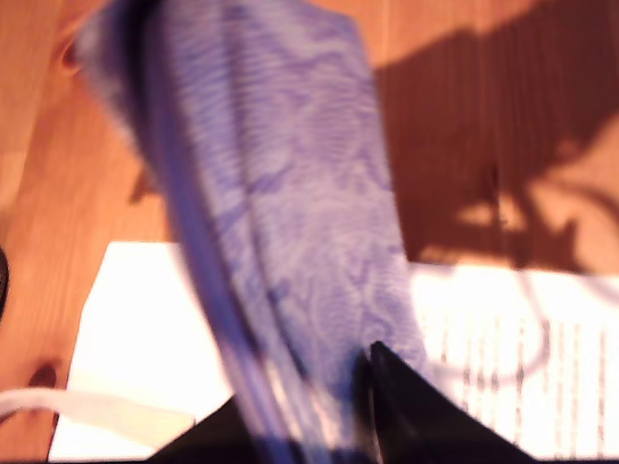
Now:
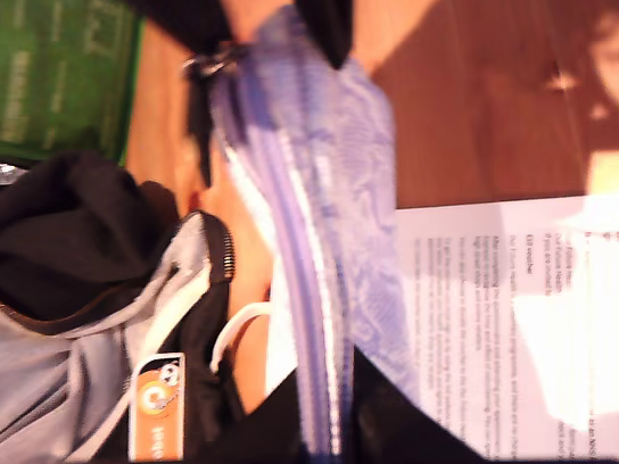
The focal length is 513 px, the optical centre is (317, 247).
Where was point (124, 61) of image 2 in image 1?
out of view
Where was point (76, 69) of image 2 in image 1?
out of view
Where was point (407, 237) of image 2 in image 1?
hidden
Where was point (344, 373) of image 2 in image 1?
moved
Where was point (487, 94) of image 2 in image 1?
[410, 186]
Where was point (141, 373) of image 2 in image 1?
out of view
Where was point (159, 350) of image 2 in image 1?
out of view
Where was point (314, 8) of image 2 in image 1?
moved
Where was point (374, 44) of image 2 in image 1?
hidden
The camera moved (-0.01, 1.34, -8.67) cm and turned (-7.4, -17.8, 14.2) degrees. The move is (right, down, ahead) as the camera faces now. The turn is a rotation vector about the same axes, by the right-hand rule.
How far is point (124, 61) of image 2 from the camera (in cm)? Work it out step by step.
Same point in image 1: out of view, so can't triangulate
Depth by eye ≈ 43.6 cm
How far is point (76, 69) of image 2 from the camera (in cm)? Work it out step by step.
Same point in image 1: out of view, so can't triangulate
Depth by eye ≈ 40.2 cm
